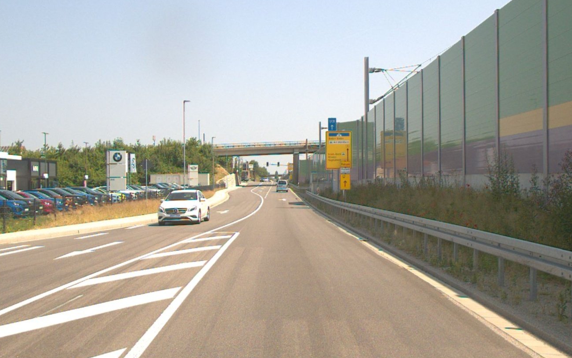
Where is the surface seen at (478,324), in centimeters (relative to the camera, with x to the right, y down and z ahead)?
(212, 152, 777)

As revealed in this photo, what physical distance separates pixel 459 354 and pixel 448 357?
0.43 feet

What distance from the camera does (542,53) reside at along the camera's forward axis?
17283mm

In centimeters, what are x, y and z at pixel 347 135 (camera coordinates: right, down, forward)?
(446, -301, 5107)

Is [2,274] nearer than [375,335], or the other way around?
[375,335]

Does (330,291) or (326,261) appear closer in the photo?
(330,291)

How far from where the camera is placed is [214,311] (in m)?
8.46

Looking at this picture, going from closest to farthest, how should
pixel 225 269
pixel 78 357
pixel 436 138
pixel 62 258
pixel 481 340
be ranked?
pixel 78 357 → pixel 481 340 → pixel 225 269 → pixel 62 258 → pixel 436 138

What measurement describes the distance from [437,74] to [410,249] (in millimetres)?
13702

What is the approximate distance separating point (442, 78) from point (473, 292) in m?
18.8

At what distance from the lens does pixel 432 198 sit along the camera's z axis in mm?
23798

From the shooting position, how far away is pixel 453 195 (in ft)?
70.0

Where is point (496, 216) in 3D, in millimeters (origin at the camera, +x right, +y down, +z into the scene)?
(4677, 791, 15709)

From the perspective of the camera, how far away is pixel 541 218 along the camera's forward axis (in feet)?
44.1

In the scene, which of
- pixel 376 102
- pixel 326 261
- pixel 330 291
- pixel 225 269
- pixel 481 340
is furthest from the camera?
pixel 376 102

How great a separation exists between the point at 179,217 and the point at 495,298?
2282cm

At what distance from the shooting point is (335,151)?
168 feet

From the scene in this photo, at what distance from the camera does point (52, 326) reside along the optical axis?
7696 millimetres

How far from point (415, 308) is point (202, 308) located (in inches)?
103

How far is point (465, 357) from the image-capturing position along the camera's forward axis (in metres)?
6.37

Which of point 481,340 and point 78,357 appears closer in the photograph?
point 78,357

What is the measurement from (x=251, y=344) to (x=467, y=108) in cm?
1892

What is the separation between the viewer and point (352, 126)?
57.1 metres
